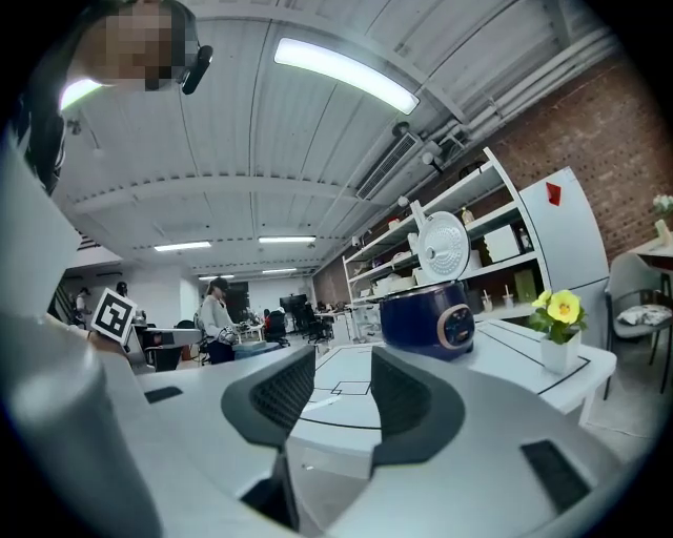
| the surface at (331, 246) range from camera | 5.08 meters |
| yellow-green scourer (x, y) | yellow-green scourer not found |
